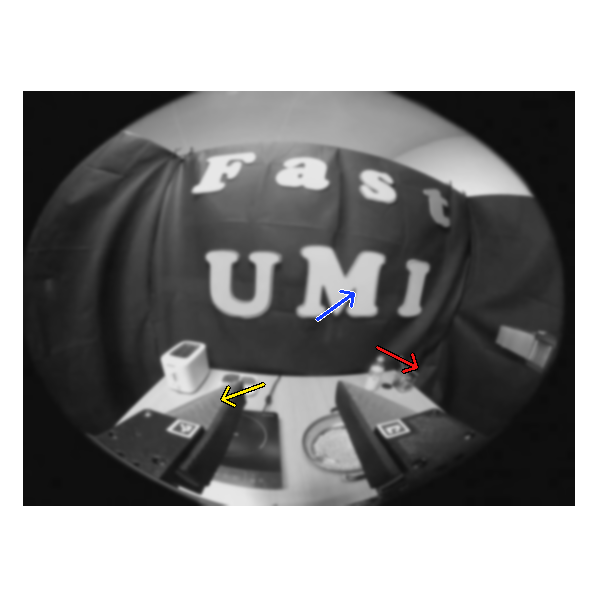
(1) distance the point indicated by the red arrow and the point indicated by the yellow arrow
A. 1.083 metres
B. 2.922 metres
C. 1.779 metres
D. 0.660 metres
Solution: A.
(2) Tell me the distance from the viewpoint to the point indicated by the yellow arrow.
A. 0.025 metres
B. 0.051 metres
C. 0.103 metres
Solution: C.
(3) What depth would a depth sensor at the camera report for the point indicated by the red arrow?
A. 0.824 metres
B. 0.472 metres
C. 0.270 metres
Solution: A.
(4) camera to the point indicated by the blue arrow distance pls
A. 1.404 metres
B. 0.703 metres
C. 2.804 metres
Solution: B.
